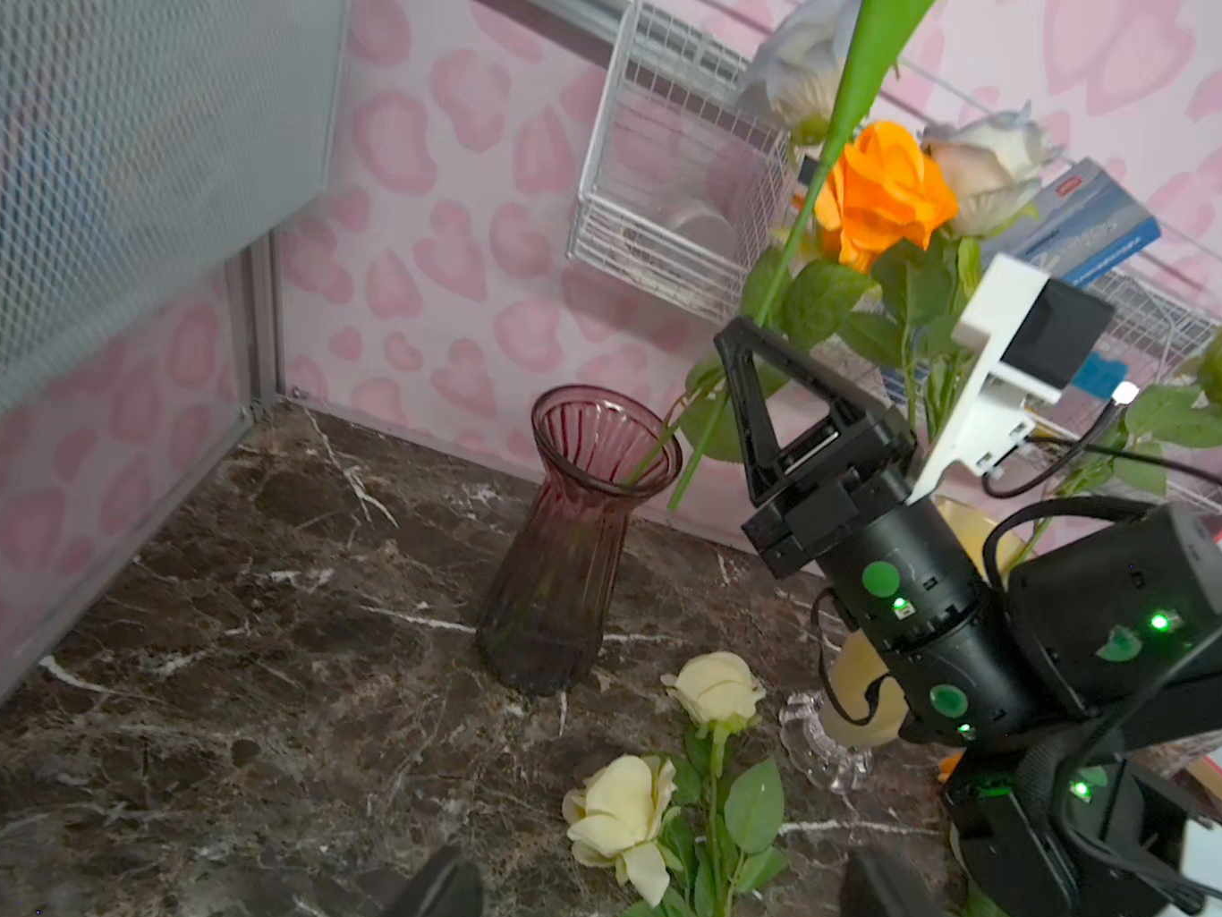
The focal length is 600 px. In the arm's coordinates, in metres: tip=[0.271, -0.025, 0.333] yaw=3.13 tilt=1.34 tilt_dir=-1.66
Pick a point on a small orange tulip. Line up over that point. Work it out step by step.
Small orange tulip: pixel (886, 199)
Where the gripper would land: below the image
Error right in the image ≈ 0.086 m
Error up in the image ≈ 0.262 m
Image right, in the arm's axes = (cos(yaw), sin(yaw)) = (cos(3.13), sin(3.13)) = (-1.000, 0.012)
Image up, in the arm's axes = (-sin(yaw), cos(yaw)) = (-0.012, -1.000)
Move = error right × image right + error up × image up = 0.086 × (-1.000, 0.012) + 0.262 × (-0.012, -1.000) = (-0.089, -0.261) m
Goal = tip + move = (0.271, -0.025) + (-0.089, -0.261) = (0.182, -0.286) m
Distance to move = √((-0.089)² + (-0.261)²) = 0.276 m
Lined up before the move (within 0.02 m)? 0.276 ≥ 0.02, so no
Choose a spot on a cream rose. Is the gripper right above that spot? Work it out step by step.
Cream rose: pixel (612, 814)
Where the gripper would land: below the image
Error right in the image ≈ 0.068 m
Error up in the image ≈ 0.148 m
Image right, in the arm's axes = (cos(yaw), sin(yaw)) = (cos(3.13), sin(3.13)) = (-1.000, 0.012)
Image up, in the arm's axes = (-sin(yaw), cos(yaw)) = (-0.012, -1.000)
Move = error right × image right + error up × image up = 0.068 × (-1.000, 0.012) + 0.148 × (-0.012, -1.000) = (-0.070, -0.147) m
Goal = tip + move = (0.271, -0.025) + (-0.070, -0.147) = (0.201, -0.172) m
Distance to move = √((-0.070)² + (-0.147)²) = 0.163 m
Lined up (within 0.02 m)? 0.163 ≥ 0.02, so no
